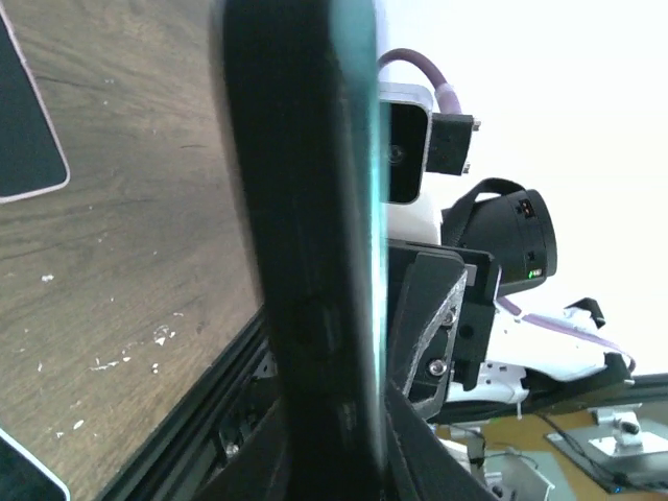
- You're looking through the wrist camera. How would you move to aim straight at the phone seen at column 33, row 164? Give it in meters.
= 0.207 to the left, 0.011 up
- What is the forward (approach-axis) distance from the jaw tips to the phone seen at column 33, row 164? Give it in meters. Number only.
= 0.202
